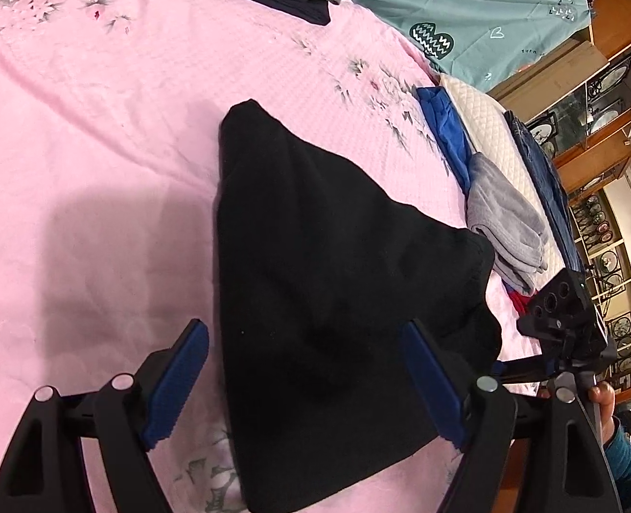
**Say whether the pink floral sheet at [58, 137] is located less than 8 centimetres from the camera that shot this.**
no

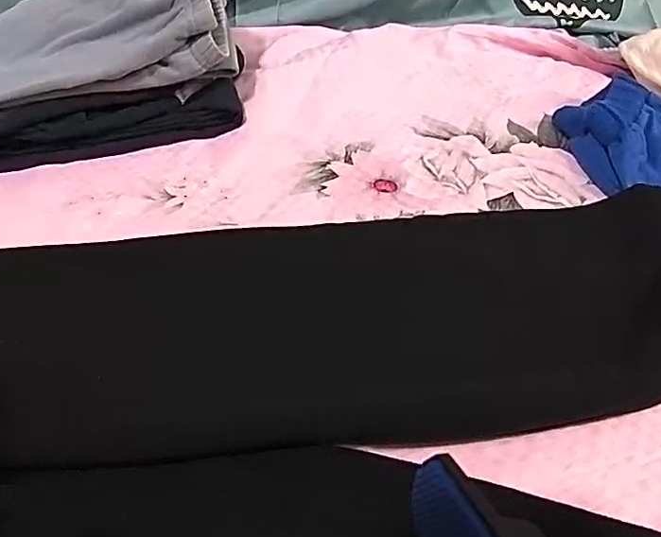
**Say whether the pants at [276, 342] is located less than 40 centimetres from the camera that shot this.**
yes

